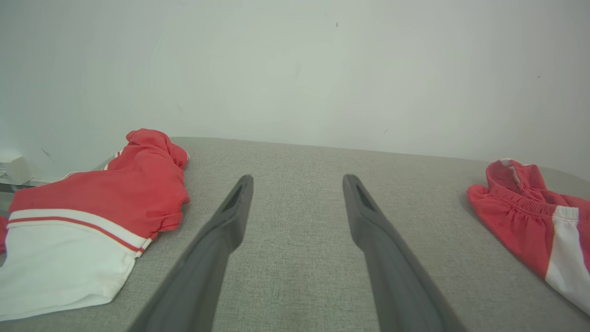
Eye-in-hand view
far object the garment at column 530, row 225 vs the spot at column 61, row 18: the spot at column 61, row 18
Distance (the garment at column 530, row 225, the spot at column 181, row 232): 39.4cm
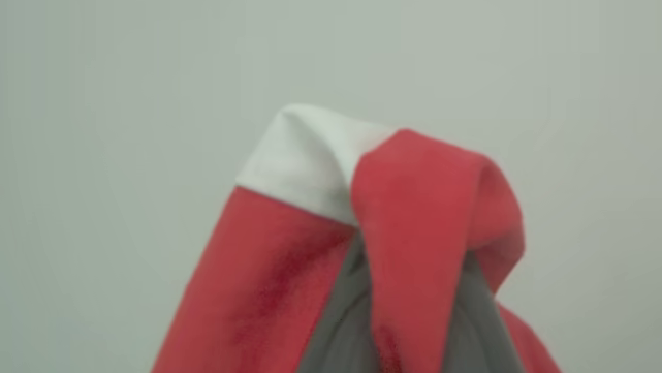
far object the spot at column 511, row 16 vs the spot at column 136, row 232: the spot at column 136, row 232
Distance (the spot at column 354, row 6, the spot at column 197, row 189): 22.7cm
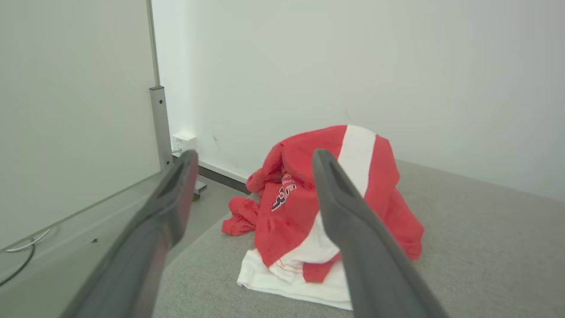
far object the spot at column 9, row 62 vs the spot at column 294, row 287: the spot at column 9, row 62
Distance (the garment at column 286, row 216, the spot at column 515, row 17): 56.1cm
